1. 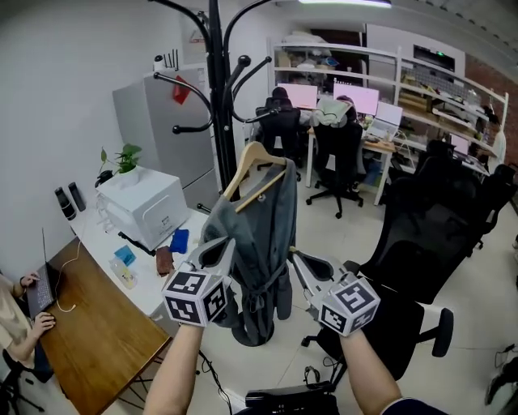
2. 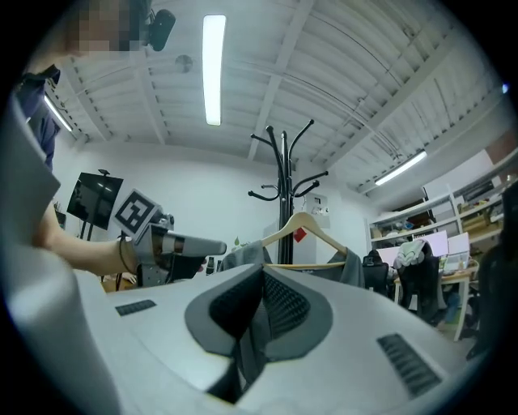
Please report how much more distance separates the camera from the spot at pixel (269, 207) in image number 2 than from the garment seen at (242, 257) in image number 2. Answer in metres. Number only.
1.66

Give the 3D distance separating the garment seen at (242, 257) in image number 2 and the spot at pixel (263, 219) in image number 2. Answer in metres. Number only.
1.58

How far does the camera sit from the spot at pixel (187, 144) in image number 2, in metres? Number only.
2.08

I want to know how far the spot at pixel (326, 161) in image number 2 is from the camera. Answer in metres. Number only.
2.19

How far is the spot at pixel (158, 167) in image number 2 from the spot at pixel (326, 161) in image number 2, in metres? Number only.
3.15

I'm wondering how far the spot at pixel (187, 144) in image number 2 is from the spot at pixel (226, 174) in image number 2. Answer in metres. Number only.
1.13

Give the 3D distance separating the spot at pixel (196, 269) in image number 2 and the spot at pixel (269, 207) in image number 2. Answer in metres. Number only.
1.77

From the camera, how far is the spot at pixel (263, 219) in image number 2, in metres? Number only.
1.85

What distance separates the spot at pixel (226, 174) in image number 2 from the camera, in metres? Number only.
1.97

